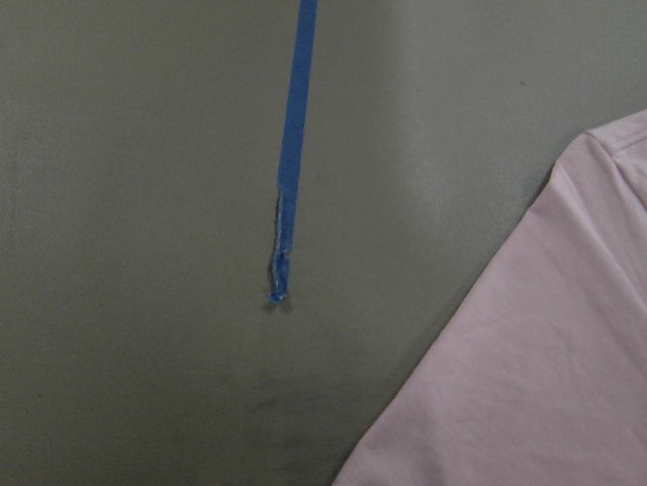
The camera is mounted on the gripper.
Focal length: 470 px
what depth is the surface at (597, 269) at
[inches] Tell me briefly. Answer: The surface at (597, 269) sits about 8.4 in away.
i need the depth for the surface at (575, 169)
[inches] Tell me briefly. Answer: Maybe 9.2 in.
If I drew a straight line from the surface at (466, 215) to the surface at (422, 353), how long would it be? [inches] Tell me briefly. Answer: Straight line: 2.7 in.
Let me know the depth of the surface at (130, 407). [inches] Tell me briefly. Answer: 6.8 in from the camera.
